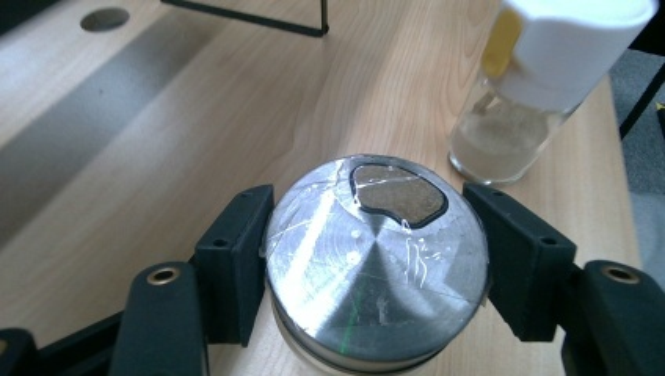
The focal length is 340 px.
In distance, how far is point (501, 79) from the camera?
0.913 feet

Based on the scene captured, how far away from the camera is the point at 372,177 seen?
9.6 centimetres

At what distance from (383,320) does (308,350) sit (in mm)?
19

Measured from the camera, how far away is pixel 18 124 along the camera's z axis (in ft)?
1.30

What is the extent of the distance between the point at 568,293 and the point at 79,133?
478 millimetres

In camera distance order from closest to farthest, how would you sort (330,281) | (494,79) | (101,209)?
(330,281) < (494,79) < (101,209)

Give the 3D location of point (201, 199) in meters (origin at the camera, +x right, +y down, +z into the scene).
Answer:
(-0.134, 0.011, 0.347)

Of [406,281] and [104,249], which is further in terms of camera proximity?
[104,249]

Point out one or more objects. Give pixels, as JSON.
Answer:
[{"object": "round steel-lidded glass jar", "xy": [374, 259]}]

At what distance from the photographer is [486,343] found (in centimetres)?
27.9

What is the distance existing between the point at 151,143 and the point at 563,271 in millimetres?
413

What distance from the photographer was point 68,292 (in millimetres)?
287

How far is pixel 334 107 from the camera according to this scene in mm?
435

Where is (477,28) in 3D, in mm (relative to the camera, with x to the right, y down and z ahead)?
(236, -261, 552)

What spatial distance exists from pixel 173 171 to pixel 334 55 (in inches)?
11.05

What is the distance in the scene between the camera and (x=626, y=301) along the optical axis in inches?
2.39

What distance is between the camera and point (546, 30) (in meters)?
0.24

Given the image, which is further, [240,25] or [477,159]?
[240,25]
